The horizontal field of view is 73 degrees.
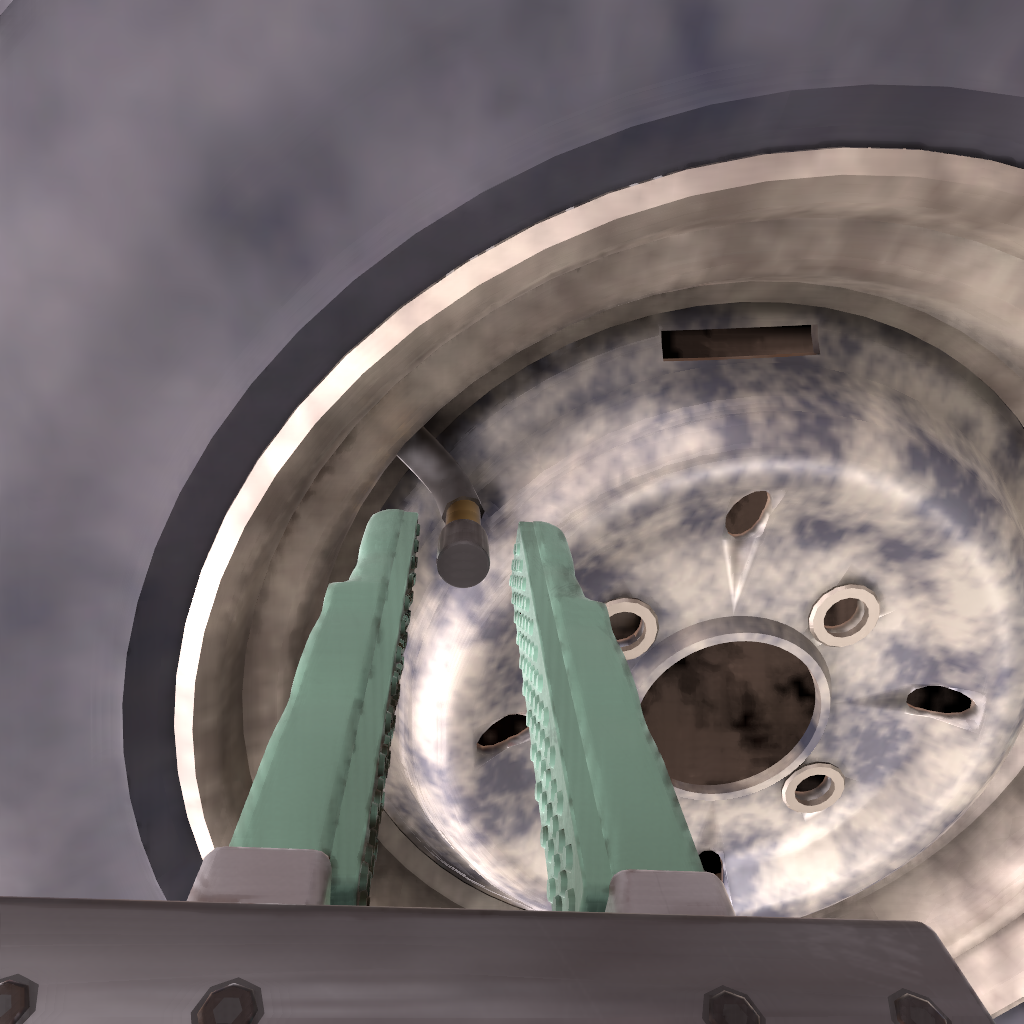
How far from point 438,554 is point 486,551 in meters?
0.011

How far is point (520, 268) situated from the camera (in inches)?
5.73

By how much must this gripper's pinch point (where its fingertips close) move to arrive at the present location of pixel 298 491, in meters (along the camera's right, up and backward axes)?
(-0.041, 0.014, -0.002)

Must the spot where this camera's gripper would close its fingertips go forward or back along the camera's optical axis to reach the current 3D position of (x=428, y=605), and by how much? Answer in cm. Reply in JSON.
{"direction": "forward", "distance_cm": 3.9}

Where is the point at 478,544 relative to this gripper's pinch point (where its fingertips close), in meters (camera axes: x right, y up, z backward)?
(0.004, 0.001, 0.013)

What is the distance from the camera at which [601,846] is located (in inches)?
3.11

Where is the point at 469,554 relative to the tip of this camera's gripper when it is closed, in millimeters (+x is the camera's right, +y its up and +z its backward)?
(2, -1, 12)

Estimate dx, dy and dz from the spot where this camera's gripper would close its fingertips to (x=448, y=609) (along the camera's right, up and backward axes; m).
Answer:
(-0.007, -0.020, -0.034)

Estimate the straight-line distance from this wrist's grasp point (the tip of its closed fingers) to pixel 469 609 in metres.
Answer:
0.037

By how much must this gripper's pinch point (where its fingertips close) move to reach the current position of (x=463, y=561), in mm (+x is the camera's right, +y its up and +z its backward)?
(0, -3, 12)

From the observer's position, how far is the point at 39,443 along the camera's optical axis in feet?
0.452

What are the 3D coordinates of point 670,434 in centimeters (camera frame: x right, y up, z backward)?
(4.3, 2.1, -18.6)

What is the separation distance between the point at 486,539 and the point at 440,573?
14mm

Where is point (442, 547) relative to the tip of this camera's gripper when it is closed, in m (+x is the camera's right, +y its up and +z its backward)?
(-0.005, 0.001, 0.011)

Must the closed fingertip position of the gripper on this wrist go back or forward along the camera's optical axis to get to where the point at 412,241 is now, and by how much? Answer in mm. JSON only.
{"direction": "back", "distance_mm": 31}

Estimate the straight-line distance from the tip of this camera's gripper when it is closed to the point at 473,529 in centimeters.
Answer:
0.8

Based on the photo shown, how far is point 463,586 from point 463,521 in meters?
0.016

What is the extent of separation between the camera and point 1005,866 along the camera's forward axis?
26.3cm

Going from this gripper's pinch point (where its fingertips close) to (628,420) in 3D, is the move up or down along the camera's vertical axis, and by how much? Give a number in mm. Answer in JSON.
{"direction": "up", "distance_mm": 34}

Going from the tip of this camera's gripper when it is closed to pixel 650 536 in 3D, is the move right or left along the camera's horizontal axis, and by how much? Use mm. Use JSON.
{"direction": "right", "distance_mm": 51}
